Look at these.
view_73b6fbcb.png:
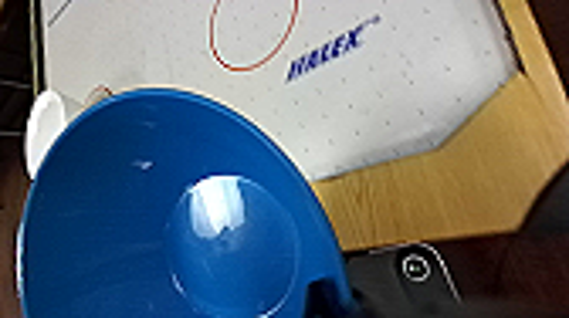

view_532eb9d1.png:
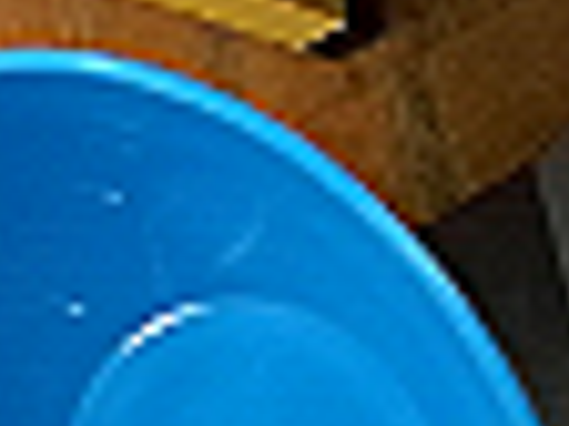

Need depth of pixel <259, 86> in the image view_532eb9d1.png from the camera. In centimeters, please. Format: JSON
{"result_cm": 125.1}

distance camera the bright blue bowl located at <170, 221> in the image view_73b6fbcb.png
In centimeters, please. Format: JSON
{"result_cm": 20.1}

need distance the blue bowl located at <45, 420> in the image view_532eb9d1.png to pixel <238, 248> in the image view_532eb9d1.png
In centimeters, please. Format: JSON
{"result_cm": 6.4}

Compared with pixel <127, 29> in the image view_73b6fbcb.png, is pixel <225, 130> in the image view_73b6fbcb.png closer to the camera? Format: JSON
{"result": true}

